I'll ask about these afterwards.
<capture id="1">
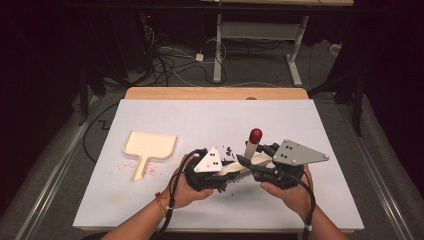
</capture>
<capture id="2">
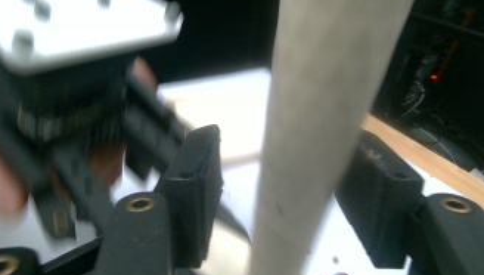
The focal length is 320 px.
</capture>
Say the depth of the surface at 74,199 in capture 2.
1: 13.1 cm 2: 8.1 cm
1
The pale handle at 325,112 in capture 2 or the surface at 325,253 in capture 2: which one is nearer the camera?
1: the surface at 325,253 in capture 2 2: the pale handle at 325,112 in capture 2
2
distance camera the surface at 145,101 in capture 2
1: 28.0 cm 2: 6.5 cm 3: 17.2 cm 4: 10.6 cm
3
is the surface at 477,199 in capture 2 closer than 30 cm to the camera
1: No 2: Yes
1
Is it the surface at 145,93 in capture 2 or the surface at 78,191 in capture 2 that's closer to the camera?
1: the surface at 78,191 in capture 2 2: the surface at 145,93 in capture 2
1
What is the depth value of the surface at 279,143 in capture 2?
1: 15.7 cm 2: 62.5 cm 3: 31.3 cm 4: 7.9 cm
4
